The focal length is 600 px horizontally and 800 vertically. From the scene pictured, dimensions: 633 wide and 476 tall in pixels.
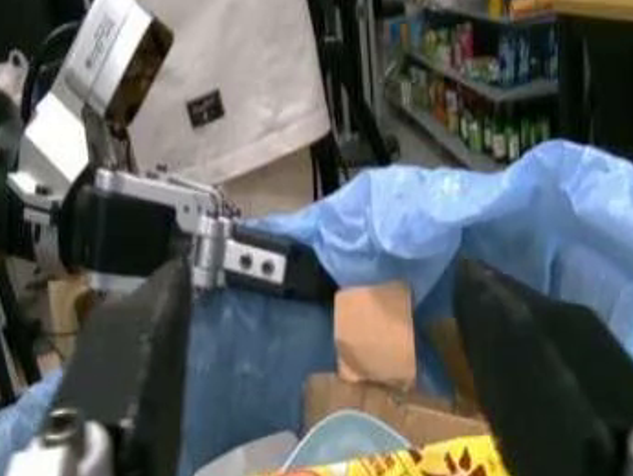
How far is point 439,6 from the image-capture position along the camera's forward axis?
3.36m

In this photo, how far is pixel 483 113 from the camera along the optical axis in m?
2.94

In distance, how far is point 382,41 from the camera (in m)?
4.51

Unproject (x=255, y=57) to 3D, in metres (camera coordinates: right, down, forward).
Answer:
(-0.082, -0.177, 0.793)

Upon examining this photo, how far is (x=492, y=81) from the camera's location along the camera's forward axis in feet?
9.22

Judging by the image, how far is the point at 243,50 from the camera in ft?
2.58

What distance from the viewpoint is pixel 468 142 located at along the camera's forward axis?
3.11 meters

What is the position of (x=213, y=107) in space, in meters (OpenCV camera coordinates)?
(-0.138, -0.130, 0.792)

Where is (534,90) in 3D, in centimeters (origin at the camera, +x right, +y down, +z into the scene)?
(91.1, -46.0, 263.3)

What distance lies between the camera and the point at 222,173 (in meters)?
0.81

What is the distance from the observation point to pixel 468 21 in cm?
314.9

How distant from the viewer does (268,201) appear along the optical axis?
84.6cm
